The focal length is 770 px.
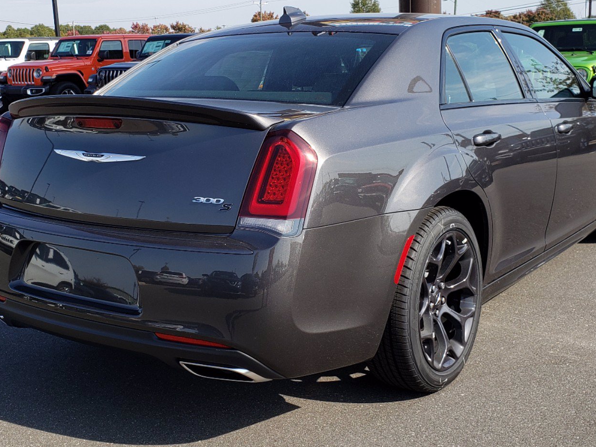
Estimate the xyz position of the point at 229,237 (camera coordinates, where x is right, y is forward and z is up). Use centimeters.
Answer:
(-23, 257, -5)

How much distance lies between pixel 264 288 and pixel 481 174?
1344 mm

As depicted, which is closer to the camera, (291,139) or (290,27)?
(291,139)

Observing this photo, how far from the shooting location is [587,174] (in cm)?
460

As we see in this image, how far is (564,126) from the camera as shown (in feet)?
14.0

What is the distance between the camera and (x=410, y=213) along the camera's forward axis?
116 inches

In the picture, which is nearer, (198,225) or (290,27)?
(198,225)

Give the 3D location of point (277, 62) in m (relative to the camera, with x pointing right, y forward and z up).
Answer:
(-0.09, 3.43, 0.72)

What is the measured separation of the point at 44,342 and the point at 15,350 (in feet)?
0.52

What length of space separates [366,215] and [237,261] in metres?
0.53

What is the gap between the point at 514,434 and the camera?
9.50 feet

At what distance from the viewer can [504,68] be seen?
4.06 m

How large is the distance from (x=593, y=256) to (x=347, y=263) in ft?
10.5

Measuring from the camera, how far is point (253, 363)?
263 cm

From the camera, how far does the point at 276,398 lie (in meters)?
3.26

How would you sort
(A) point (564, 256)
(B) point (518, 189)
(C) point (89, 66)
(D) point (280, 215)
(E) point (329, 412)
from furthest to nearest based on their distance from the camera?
(C) point (89, 66) > (A) point (564, 256) > (B) point (518, 189) > (E) point (329, 412) > (D) point (280, 215)

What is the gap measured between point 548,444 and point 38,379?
2156mm

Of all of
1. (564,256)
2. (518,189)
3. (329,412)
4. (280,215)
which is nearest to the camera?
(280,215)

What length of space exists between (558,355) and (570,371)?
187 mm

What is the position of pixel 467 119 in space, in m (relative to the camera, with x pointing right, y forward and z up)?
(0.76, 3.46, 0.47)

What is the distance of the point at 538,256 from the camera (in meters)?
4.16

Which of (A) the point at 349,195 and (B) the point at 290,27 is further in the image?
(B) the point at 290,27

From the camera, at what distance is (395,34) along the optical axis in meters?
3.44
